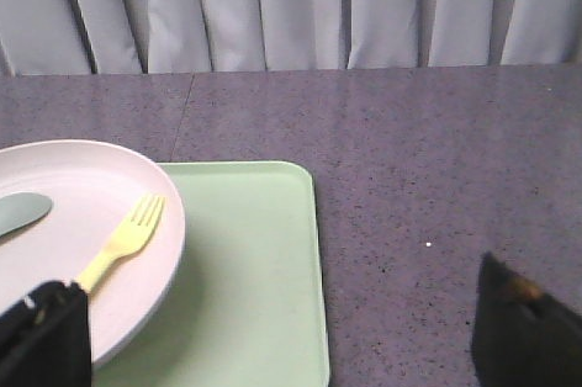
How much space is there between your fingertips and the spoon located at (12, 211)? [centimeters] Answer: approx. 43.8 cm
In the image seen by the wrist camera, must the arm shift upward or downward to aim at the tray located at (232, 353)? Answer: down
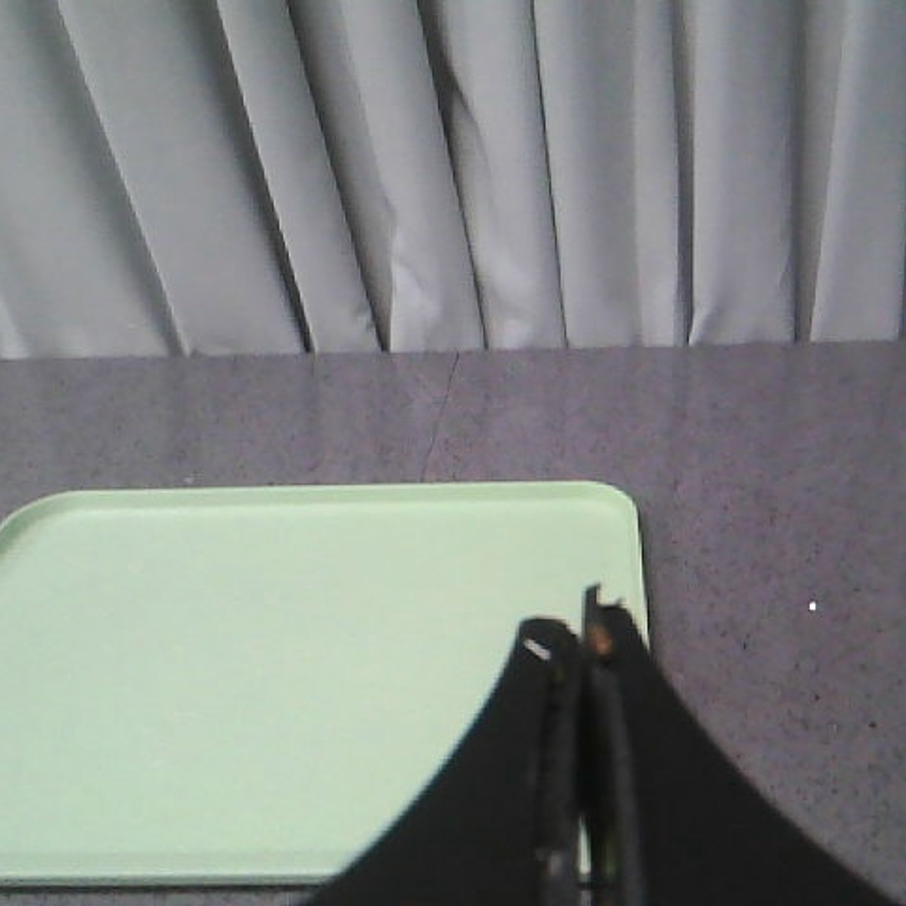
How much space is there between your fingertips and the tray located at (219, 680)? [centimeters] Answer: approx. 38.1 cm
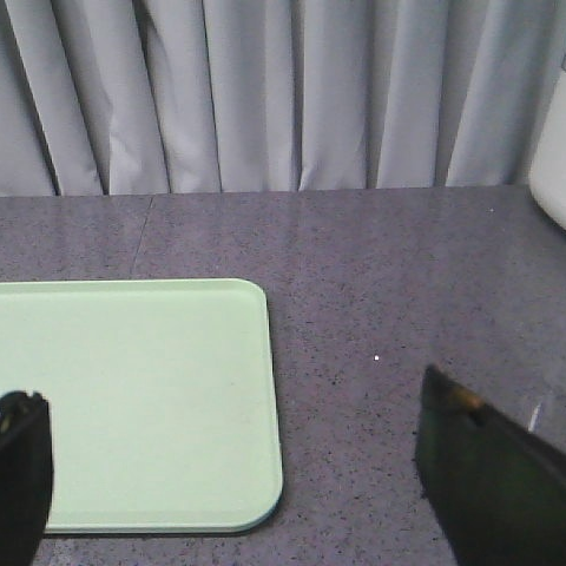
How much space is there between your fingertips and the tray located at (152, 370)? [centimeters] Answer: approx. 36.2 cm
